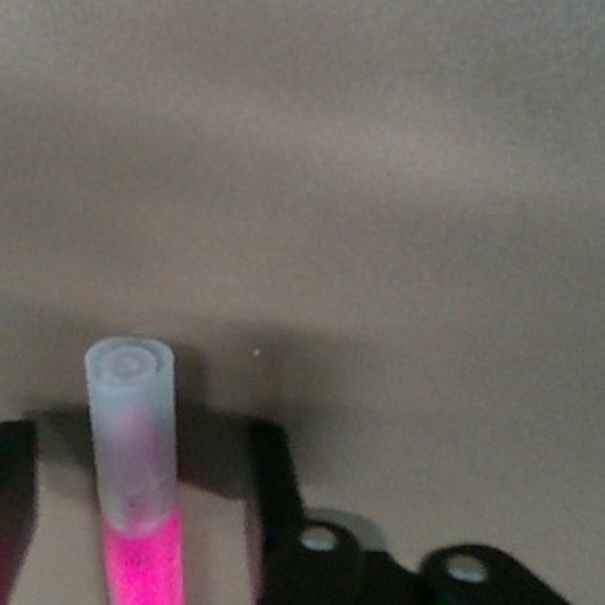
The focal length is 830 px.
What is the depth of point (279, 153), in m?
0.125
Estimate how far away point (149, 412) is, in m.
0.144
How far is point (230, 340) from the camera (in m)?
0.143
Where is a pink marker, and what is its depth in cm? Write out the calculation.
Location: (128, 366)
Endpoints: (103, 517), (177, 514)
Span in the image = √((177 - 103)² + (517 - 514)²) = 74 px
True span ≈ 1.4 cm
Depth = focal length · true span / span in the image = 830 · 1.4 / 74 = 15.7 cm
